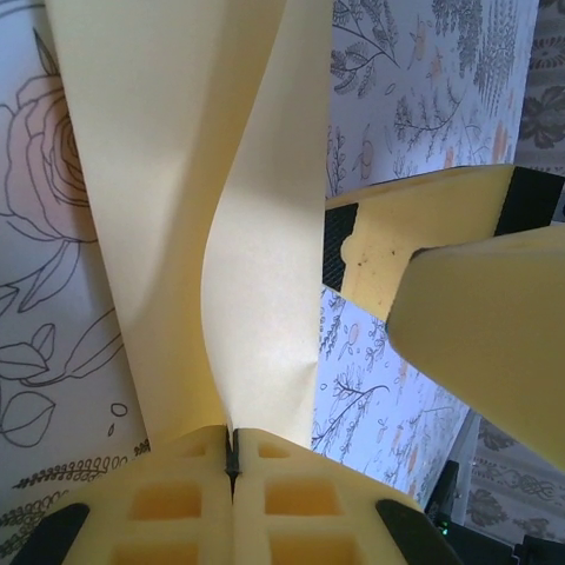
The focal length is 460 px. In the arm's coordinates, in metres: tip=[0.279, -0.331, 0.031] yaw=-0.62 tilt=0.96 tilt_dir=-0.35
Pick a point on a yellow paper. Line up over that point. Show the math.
Yellow paper: at (163, 75)
Where the gripper would land: (196, 436)
Offset right in the picture ≈ -0.007 m
Offset up in the picture ≈ 0.071 m
Picture right, in the arm's axes = (cos(yaw), sin(yaw)) = (cos(-0.62), sin(-0.62)) = (0.814, -0.581)
Picture up, in the arm's axes = (-sin(yaw), cos(yaw)) = (0.581, 0.814)
Move = offset right * picture right + offset up * picture up = -0.007 * (0.814, -0.581) + 0.071 * (0.581, 0.814) = (0.036, 0.062) m
Target = tip + move = (0.279, -0.331) + (0.036, 0.062) = (0.315, -0.269) m
Distance to move = sqrt(0.036^2 + 0.062^2) = 0.072 m
Lined up before the move (within 0.02 m)? 0.072 >= 0.02, so no
